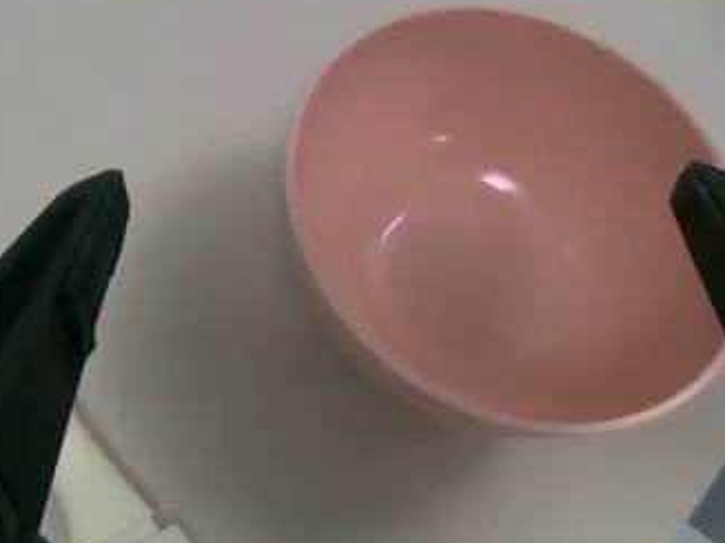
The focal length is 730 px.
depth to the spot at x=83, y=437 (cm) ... 24.2
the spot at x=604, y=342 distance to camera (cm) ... 25.4
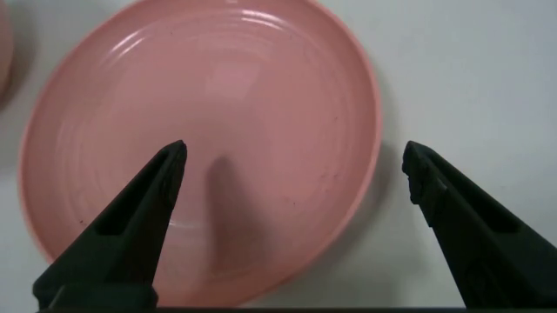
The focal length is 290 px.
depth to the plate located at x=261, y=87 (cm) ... 14.7
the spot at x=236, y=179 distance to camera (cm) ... 13.3
